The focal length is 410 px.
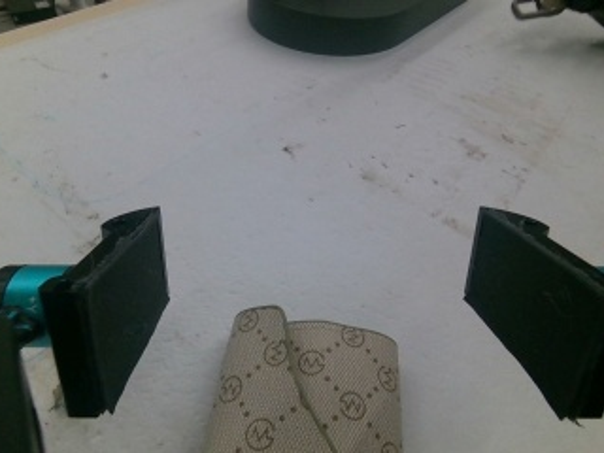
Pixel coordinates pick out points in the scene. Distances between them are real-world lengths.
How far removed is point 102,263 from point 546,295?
0.08m

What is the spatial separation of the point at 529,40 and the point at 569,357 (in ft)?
1.34

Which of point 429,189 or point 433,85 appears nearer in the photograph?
point 429,189

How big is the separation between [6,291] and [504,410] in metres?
0.17

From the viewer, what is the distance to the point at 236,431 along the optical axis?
0.12 m

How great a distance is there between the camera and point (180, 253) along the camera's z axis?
191 millimetres

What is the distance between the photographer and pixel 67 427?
0.14 meters

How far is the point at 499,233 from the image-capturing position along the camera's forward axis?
3.65 inches

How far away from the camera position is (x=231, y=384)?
0.13m

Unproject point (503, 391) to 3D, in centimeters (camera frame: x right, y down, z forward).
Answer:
(7.7, 6.4, 16.1)

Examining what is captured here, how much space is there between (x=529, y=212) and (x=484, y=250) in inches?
6.13

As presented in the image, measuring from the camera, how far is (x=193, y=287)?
179mm

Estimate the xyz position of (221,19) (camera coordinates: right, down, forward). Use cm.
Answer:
(-7.4, -19.0, 37.2)

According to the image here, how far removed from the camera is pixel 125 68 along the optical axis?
0.991 ft

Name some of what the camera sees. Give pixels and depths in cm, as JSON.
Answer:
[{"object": "tray", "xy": [335, 29], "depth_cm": 32.0}, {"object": "beige patterned folded pouch", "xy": [306, 387], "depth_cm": 12.7}]

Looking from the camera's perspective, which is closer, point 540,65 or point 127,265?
point 127,265

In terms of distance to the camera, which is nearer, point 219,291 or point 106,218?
point 219,291

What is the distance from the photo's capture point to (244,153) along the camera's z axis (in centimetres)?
24.4
